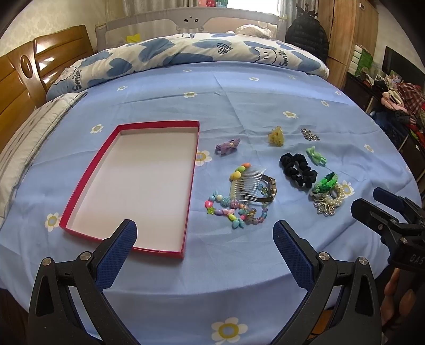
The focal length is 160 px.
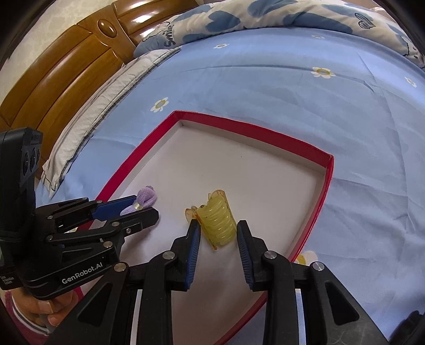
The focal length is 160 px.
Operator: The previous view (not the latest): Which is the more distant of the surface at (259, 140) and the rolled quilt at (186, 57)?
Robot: the rolled quilt at (186, 57)
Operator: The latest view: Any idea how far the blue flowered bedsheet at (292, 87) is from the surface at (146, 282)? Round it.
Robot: approximately 27 cm
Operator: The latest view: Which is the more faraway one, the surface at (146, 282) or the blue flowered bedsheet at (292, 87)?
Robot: the blue flowered bedsheet at (292, 87)
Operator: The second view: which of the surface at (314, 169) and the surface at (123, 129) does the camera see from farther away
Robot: the surface at (123, 129)
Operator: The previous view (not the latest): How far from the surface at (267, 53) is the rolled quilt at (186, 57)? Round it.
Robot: approximately 49 cm
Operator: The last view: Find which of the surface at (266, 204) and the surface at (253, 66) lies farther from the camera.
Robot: the surface at (253, 66)
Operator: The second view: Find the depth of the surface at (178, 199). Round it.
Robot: approximately 17 cm
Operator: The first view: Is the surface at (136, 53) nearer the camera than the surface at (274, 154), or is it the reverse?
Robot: the surface at (274, 154)
